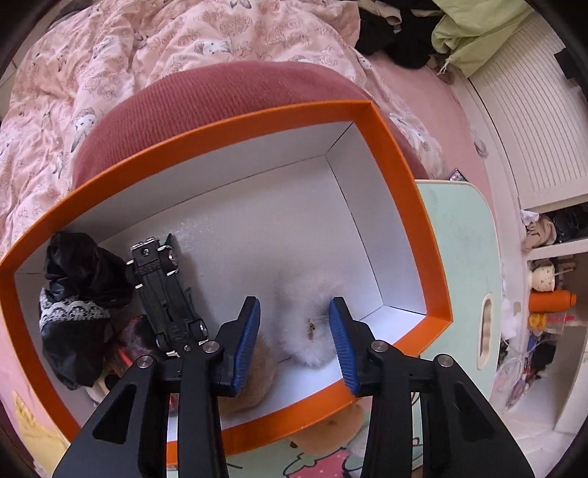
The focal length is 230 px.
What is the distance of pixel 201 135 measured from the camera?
77mm

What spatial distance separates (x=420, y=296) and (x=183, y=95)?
216 millimetres

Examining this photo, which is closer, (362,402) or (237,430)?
(237,430)

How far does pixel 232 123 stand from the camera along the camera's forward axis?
0.08m

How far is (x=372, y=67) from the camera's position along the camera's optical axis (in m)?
0.40

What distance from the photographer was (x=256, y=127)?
88mm

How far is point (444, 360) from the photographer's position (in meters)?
0.06

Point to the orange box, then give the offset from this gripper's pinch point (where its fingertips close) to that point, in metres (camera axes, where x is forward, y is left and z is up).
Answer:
(404, 183), offset (-0.033, -0.054, 0.065)

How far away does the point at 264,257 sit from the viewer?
5.50 inches

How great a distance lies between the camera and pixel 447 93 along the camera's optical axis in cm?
57.6

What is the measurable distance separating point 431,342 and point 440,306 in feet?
0.07

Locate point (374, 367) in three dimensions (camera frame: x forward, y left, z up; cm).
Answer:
(6.9, -2.9, -4.3)

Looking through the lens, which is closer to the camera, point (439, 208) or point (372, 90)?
point (439, 208)

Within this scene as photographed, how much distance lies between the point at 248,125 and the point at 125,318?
0.406 ft

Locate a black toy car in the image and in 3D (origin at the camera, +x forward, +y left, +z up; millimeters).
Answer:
[165,293], at (104, 67, -25)

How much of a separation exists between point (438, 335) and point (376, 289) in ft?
0.21

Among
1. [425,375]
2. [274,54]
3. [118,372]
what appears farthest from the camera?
[274,54]

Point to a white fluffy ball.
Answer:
(309, 320)

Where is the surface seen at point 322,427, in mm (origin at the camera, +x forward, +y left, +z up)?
(110, -19, -117)

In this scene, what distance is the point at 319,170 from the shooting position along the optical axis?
0.15 m

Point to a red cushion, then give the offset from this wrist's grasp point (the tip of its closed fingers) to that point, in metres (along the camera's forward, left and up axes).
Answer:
(221, 96), offset (0.003, 0.052, 0.145)
